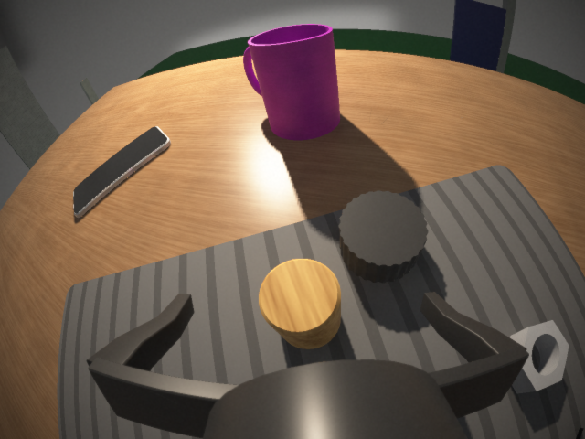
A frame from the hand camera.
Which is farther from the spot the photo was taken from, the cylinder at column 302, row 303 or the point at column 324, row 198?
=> The point at column 324, row 198
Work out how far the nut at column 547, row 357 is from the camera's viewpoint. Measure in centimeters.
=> 8.9 centimeters
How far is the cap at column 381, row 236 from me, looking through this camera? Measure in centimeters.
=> 14.5 centimeters
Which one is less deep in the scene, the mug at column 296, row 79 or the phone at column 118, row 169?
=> The mug
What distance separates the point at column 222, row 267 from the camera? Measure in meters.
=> 0.179 meters
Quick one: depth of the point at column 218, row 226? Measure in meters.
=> 0.203 meters
